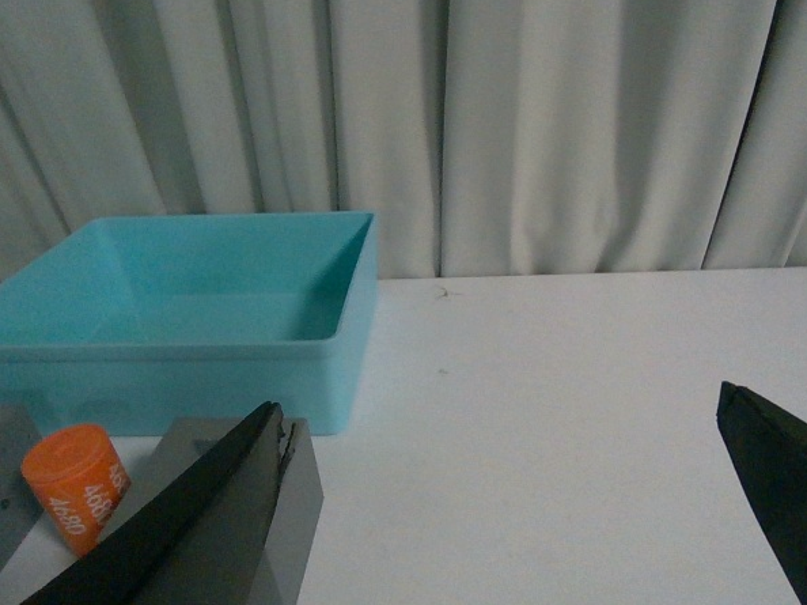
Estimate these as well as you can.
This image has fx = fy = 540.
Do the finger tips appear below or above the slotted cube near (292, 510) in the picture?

Above

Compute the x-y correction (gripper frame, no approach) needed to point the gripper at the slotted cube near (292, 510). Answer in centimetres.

Left: 9.5 centimetres, down: 21.3 centimetres

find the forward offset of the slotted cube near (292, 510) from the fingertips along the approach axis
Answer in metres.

Approximately 0.139 metres

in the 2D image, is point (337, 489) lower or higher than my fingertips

Lower

